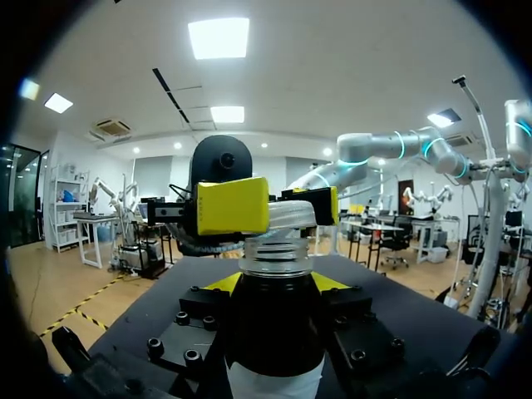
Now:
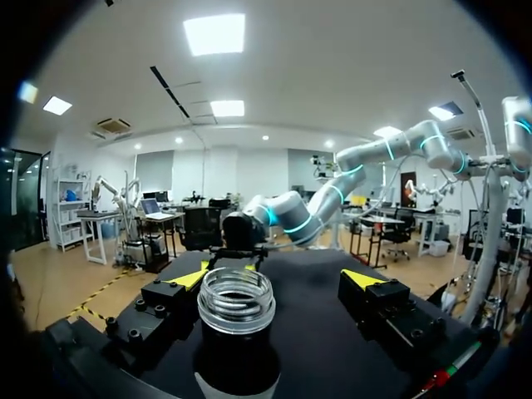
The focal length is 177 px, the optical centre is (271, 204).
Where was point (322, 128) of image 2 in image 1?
[321, 136]
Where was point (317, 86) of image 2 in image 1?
[318, 93]
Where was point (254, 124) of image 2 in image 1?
[254, 131]
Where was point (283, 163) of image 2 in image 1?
[281, 171]
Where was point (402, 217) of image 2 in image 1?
[401, 224]
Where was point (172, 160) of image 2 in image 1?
[170, 166]
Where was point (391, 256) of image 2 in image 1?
[389, 264]
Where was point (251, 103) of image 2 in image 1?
[251, 109]
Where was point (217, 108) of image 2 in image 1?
[217, 114]
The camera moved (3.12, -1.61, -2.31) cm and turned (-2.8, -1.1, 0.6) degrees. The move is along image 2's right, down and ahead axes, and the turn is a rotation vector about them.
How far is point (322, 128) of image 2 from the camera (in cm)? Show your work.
In image 1: (321, 136)
Lens distortion: too large to triangulate
Depth by eye ≈ 331.1 cm
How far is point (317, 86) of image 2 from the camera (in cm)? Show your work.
In image 1: (318, 93)
Lens distortion: too large to triangulate
Depth by eye ≈ 182.9 cm
